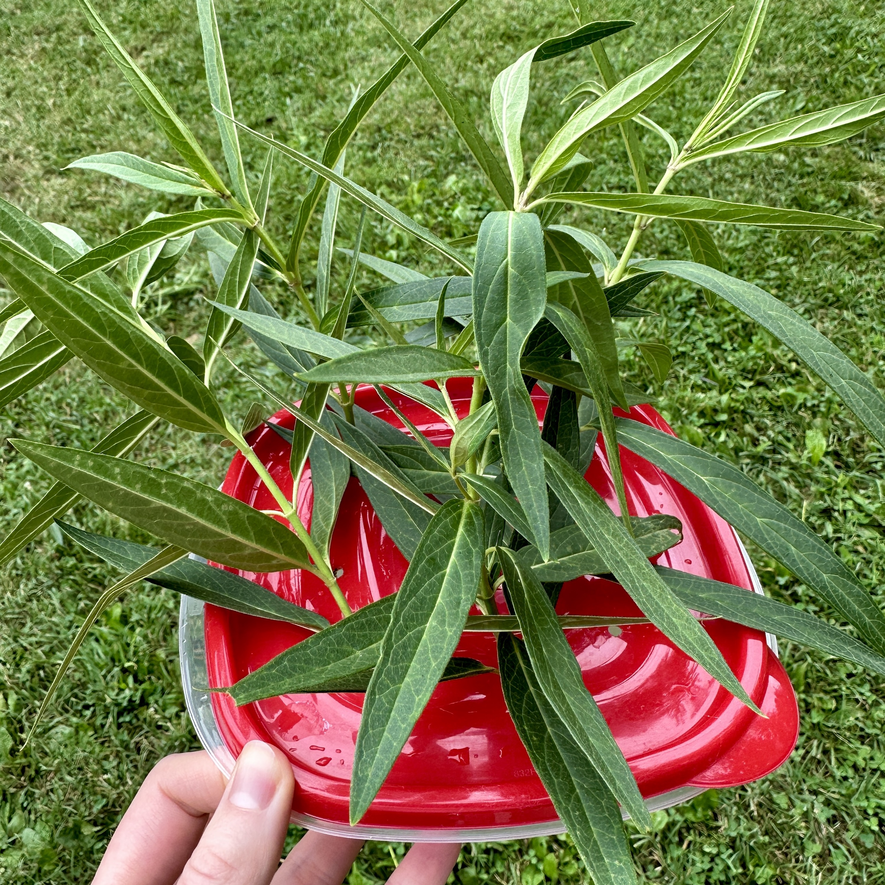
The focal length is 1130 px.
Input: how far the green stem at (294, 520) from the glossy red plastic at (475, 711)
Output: 7.0cm
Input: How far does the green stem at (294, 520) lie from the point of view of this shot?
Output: 28.8cm
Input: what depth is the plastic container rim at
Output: 28.7cm
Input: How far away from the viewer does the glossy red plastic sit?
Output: 29.7cm
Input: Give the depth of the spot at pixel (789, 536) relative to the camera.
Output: 26.9cm
